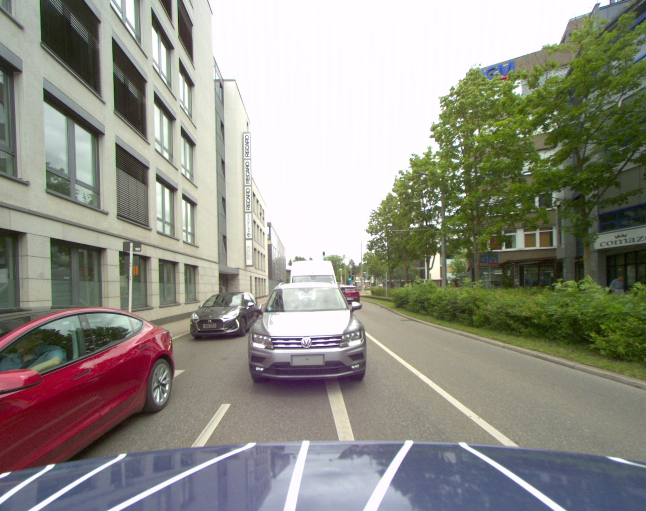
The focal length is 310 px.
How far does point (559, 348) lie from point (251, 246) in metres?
26.9

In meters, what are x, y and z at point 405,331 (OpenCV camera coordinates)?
(3.06, 2.86, 11.35)

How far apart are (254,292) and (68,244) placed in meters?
27.2

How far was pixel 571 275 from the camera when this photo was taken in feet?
67.8

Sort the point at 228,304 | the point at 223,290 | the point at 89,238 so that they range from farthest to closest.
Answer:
1. the point at 223,290
2. the point at 228,304
3. the point at 89,238

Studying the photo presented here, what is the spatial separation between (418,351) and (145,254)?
10197 millimetres

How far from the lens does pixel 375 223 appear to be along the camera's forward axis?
44215 mm

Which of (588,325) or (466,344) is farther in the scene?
(466,344)

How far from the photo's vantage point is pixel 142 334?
158 inches

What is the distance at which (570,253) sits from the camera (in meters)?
20.8

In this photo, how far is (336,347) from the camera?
419 centimetres

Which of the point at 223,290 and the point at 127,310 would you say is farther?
the point at 223,290

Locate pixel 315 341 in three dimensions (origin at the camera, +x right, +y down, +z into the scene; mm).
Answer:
(-111, 1212, 4213)

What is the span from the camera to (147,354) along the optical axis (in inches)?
142

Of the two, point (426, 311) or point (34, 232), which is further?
point (426, 311)

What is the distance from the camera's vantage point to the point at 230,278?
90.7 ft

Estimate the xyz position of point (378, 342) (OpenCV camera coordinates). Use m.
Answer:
(1.60, 2.58, 8.89)

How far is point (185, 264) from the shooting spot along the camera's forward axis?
49.4ft

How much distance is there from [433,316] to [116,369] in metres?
12.6

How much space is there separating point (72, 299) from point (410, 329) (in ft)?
36.1

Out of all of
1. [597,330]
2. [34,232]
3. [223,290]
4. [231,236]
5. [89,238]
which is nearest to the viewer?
[597,330]

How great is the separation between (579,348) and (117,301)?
12.4 metres

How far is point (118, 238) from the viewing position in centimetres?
979
